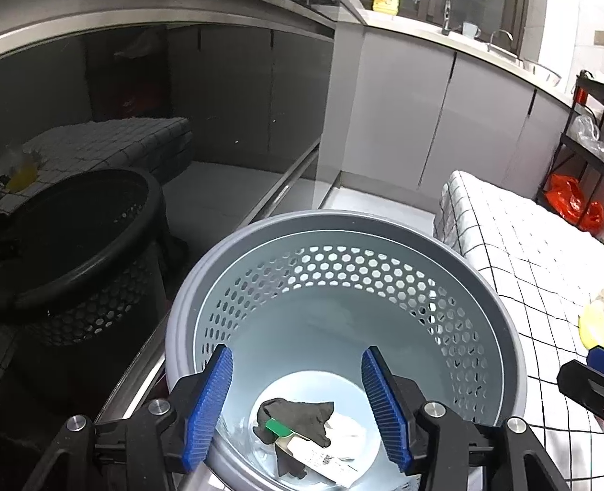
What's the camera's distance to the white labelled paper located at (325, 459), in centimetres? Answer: Approx. 25 cm.
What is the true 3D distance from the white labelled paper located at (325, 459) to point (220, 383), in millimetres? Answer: Approx. 238 mm.
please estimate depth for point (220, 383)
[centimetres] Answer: Approx. 10 cm.
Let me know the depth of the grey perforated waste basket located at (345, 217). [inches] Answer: Approx. 11 in.
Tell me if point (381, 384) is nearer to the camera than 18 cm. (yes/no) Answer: Yes.
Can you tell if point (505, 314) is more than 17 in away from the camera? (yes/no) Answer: No.
